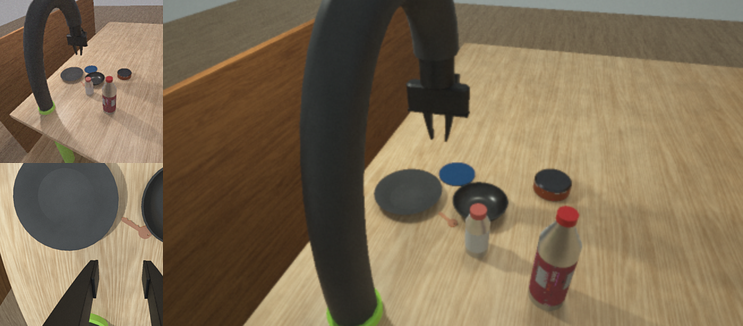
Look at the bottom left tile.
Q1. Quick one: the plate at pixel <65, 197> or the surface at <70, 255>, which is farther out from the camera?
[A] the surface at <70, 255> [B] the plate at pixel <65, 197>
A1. A

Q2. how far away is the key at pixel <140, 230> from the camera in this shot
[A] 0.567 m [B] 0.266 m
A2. B

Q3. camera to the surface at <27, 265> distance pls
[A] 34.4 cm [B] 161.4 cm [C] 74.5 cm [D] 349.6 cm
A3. A

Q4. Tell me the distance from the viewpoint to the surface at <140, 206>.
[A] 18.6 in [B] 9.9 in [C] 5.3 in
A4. B

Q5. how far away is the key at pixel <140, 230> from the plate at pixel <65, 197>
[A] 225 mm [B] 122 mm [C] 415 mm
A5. B

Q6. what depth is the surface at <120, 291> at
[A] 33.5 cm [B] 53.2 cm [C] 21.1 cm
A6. A

